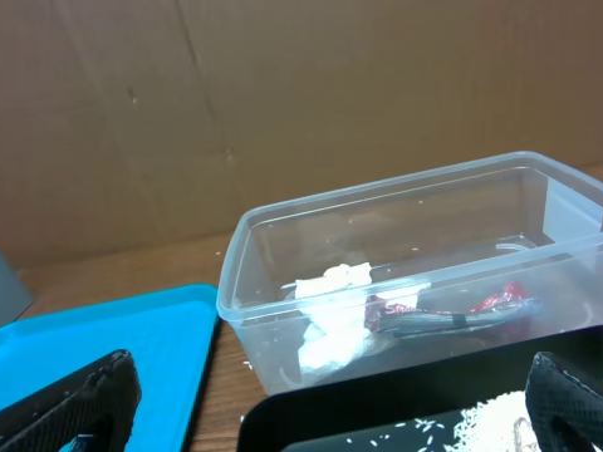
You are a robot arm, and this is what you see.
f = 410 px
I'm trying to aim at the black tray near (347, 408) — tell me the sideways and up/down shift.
Right: 1.1 centimeters and down: 15.9 centimeters
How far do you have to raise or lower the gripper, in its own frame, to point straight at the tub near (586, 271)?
Down: 7.6 centimeters
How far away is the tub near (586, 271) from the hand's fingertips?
25.8 centimeters
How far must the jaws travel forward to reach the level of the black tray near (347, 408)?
12.9 centimeters
